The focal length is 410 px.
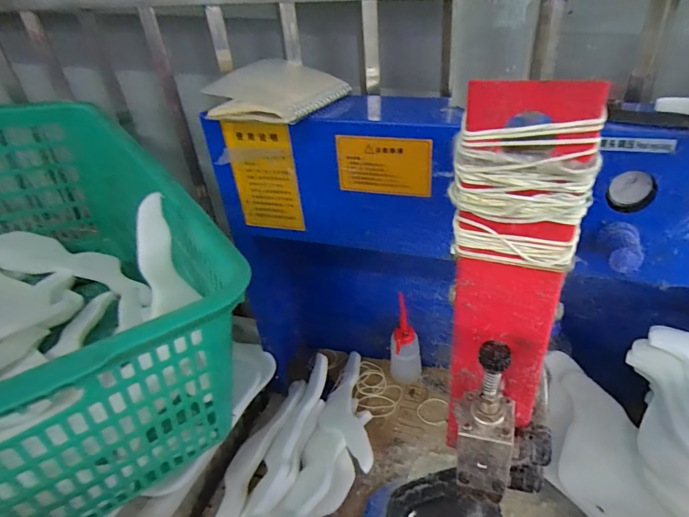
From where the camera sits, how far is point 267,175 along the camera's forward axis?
481mm

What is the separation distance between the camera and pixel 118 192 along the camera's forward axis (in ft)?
2.457

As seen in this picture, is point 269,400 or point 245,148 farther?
point 269,400

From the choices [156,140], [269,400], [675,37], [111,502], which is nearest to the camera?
[111,502]

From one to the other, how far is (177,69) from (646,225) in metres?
0.627

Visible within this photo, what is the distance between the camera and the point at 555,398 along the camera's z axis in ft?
1.662

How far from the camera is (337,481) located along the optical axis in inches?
20.47

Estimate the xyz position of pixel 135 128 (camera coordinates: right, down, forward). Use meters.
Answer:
(-0.340, -0.213, 0.711)

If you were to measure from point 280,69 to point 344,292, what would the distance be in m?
0.396

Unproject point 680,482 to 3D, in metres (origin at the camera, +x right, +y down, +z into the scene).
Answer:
(0.329, 0.220, 0.369)

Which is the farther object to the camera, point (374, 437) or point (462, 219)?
point (374, 437)

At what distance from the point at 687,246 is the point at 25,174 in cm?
88.3

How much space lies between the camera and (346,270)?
746mm

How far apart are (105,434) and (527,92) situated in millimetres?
396

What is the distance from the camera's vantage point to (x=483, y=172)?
19.4 cm

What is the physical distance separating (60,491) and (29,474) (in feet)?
0.142

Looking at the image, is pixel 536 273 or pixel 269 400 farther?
pixel 269 400

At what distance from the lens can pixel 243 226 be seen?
0.531 metres

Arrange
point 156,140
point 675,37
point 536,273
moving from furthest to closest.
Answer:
point 156,140 > point 675,37 > point 536,273

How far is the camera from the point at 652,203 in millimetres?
348

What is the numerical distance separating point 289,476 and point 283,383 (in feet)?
0.679

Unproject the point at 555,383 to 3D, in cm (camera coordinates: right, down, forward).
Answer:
(27.7, 16.3, 51.1)

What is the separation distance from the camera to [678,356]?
40.1 centimetres
